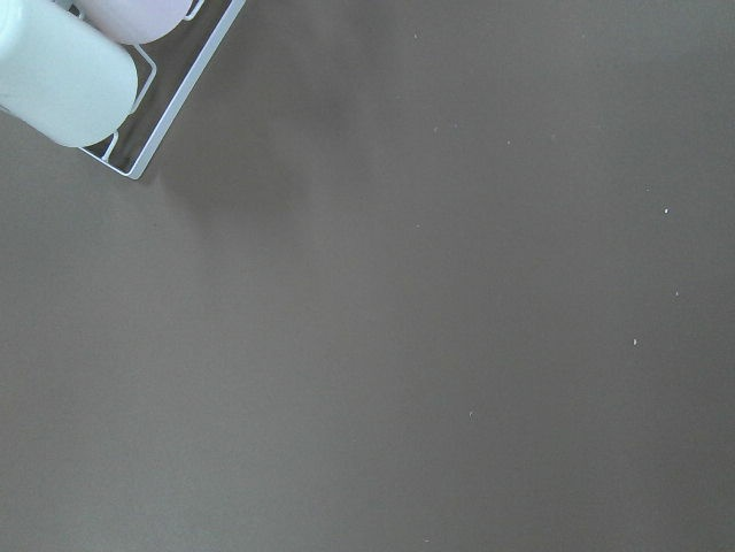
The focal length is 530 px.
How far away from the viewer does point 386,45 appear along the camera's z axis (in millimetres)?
412

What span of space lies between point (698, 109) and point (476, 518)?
1.122 ft

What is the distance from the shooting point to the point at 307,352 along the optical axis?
1.350ft

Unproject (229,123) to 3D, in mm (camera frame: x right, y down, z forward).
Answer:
(-110, -123, 422)

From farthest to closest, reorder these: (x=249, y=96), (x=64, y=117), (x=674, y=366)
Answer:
1. (x=249, y=96)
2. (x=674, y=366)
3. (x=64, y=117)

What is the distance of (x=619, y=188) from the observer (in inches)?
15.49

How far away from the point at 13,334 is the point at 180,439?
0.542 feet

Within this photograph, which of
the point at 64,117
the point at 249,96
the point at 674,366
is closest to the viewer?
the point at 64,117

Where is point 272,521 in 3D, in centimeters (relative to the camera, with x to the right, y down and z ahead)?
(-7.3, 18.6, 41.0)

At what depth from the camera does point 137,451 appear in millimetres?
422

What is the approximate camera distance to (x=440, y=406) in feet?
1.316

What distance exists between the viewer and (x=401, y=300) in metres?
0.406

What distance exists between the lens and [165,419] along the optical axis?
1.380 feet

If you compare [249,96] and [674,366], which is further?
[249,96]

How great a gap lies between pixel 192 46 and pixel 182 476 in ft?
1.114

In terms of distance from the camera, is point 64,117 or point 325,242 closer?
point 64,117

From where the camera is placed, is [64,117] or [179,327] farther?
[179,327]

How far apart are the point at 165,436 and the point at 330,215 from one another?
0.216m

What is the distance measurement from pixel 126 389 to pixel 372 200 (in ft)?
0.804

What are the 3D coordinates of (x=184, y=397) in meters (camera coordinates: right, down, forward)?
(-0.144, 0.093, 0.420)

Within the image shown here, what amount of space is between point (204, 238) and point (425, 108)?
0.652 ft

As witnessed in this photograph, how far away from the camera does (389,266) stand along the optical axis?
1.336 feet

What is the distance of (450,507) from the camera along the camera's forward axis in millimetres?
398
